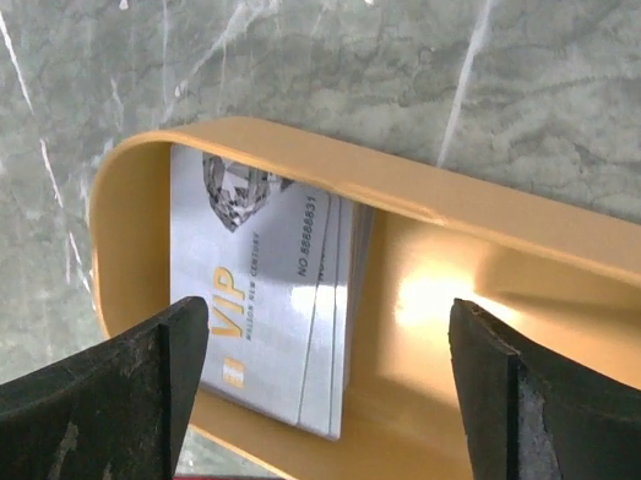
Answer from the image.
Tell me which of the point at x=115, y=10 and the point at x=500, y=47 is more distant from the lens.
the point at x=115, y=10
How much distance separates the camera from the point at x=273, y=234? [centimetres]
15.4 cm
Please compute the straight-line distance between the point at x=270, y=383 and the point at x=541, y=125. [centimetres]
11.5 cm
the depth at the point at x=338, y=202? [centimetres]
14.0 cm
So how far away from us is the point at x=270, y=383 in this picture? [centimetres]
17.6 cm
The point at x=407, y=273 vs the point at x=541, y=125: is the first one nearer the camera? (Y/N)
N
